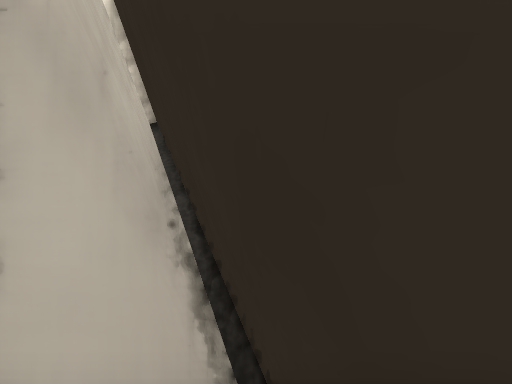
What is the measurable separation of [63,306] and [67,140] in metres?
0.080

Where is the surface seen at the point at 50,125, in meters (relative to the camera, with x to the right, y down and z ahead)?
(-0.087, -0.028, 0.092)

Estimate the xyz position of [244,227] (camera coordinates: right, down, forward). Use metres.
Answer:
(-0.015, 0.046, 0.280)

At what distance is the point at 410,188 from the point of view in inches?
2.53

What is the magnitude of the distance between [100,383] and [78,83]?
0.187 m

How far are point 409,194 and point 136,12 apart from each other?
81.6cm

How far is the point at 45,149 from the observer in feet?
0.266

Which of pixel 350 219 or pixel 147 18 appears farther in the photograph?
pixel 147 18

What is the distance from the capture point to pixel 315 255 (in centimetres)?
13.1

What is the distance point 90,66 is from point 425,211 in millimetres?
314

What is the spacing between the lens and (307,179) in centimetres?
11.2

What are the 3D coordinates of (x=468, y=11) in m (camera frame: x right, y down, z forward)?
(0.041, -0.035, 0.042)

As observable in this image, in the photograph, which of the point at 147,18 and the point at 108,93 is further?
the point at 147,18

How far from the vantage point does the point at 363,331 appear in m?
0.112

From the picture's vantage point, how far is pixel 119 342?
0.083 metres

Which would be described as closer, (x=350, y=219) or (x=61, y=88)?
(x=350, y=219)

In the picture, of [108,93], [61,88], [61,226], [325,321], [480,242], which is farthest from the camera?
[108,93]

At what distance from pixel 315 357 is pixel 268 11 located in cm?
25.5

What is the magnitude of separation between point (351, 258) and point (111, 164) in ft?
0.584

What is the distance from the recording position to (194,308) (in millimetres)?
358

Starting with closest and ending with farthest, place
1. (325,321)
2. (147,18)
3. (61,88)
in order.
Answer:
1. (61,88)
2. (325,321)
3. (147,18)

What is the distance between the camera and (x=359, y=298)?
0.105 m

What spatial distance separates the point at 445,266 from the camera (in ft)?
0.205
